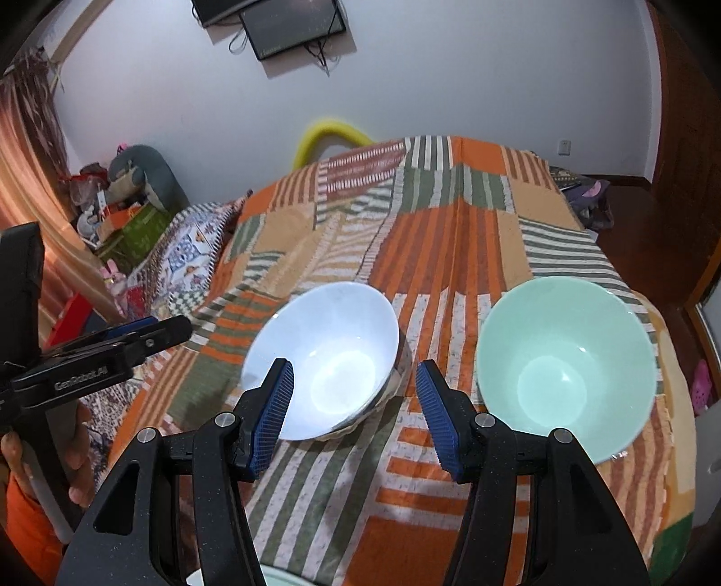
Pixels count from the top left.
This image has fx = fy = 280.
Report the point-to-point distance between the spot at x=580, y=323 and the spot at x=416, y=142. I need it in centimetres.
about 49.3 centimetres
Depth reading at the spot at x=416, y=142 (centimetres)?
about 51.0 centimetres
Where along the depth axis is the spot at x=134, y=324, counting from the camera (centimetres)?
about 17.8 centimetres
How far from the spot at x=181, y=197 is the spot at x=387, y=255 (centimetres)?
about 153.6 centimetres
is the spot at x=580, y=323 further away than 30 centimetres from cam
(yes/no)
no
